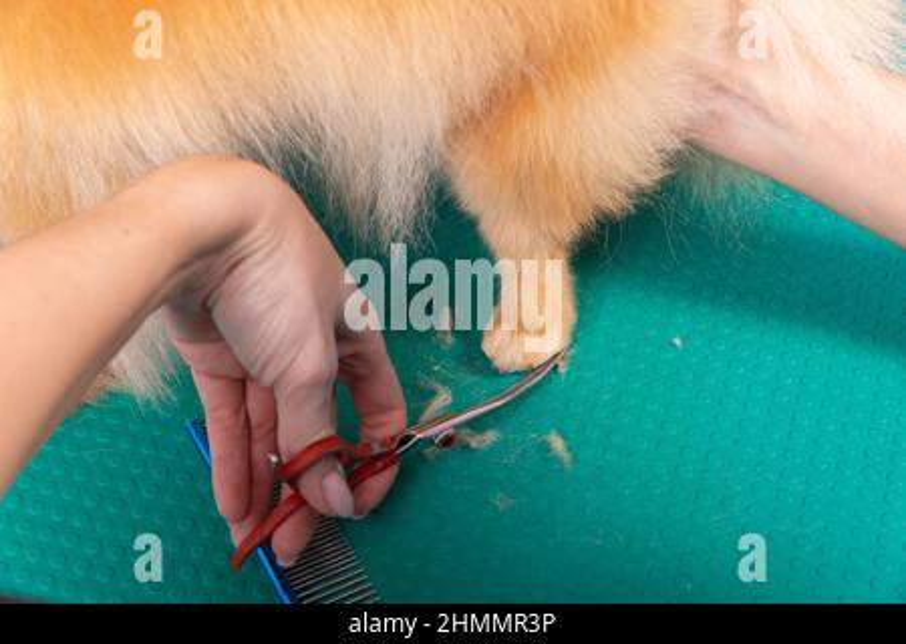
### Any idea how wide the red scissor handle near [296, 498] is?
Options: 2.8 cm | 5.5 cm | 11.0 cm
2.8 cm

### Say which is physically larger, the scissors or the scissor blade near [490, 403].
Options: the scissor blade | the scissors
the scissors

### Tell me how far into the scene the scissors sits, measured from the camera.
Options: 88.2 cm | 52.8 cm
52.8 cm

